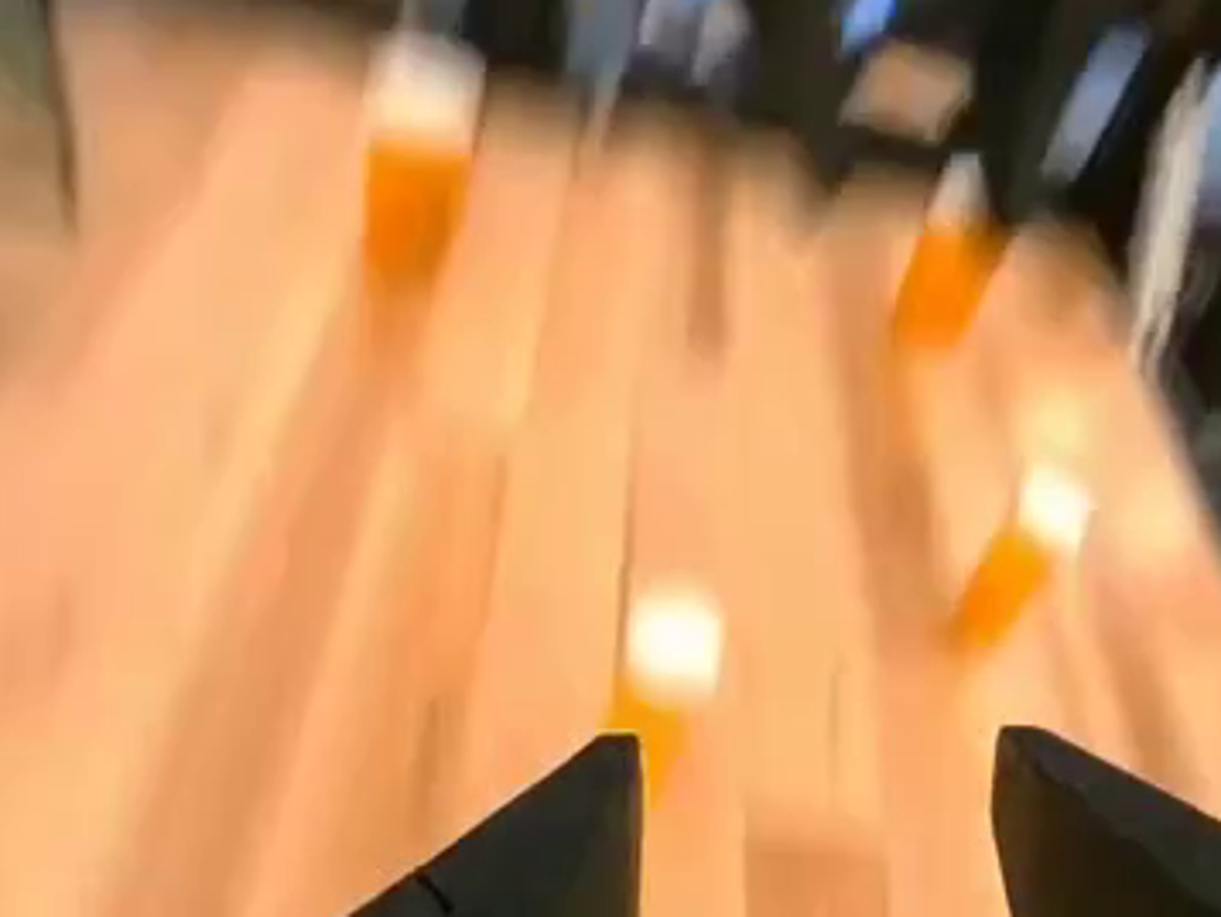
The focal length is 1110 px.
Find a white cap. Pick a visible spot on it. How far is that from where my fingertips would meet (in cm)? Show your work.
Where the fingertips would meet: at (818, 782), depth ~ 11.0 cm
White cap: at (442, 104), depth ~ 45.4 cm
Forward = object depth - fingertip depth = 45.4 - 11.0 = 34.4 cm
Right of the fingertips ~ -12.3 cm
Down from the fingertips ~ -21.9 cm
Total distance = sqrt(forward**2 + right**2 + down**2) = sqrt(34.4**2 + (-12.3)**2 + (-21.9)**2) = 42.6 cm
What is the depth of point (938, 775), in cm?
37.6
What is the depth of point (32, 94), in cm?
48.1
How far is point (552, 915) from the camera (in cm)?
7.0
